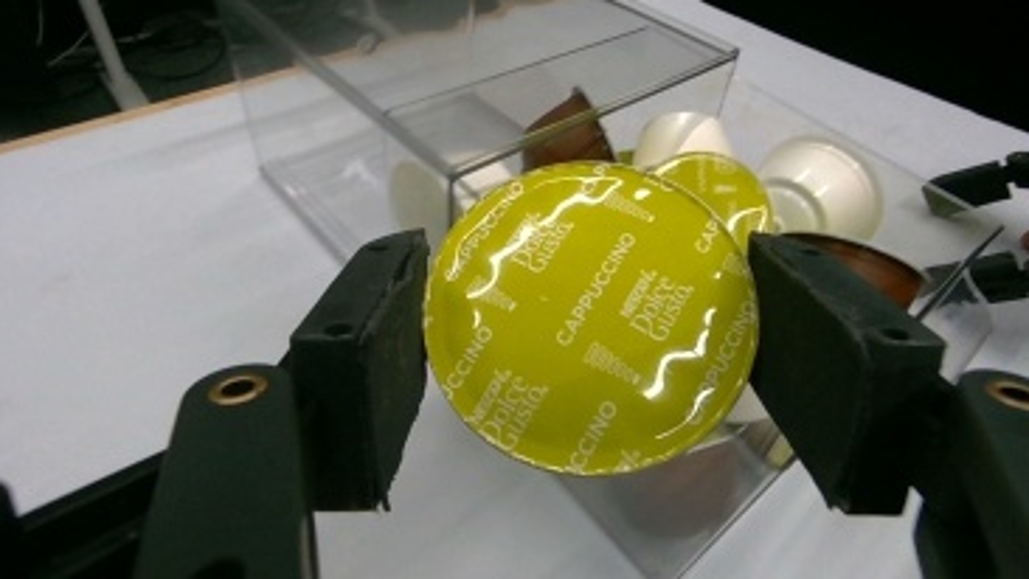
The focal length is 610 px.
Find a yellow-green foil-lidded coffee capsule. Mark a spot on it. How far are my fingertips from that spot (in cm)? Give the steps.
Where the fingertips would meet: at (578, 282), depth ≈ 11.4 cm
Yellow-green foil-lidded coffee capsule: at (589, 324), depth ≈ 8.8 cm
Forward = object depth − fingertip depth = 8.8 − 11.4 = -2.6 cm
Right of the fingertips ≈ -0.1 cm
Down from the fingertips ≈ 0.4 cm
Total distance = √(forward² + right² + down²) = √((-2.6)² + (-0.1)² + 0.4²) = 2.6 cm
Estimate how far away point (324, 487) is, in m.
0.07
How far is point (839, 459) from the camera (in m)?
0.07
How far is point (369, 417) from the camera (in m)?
0.07
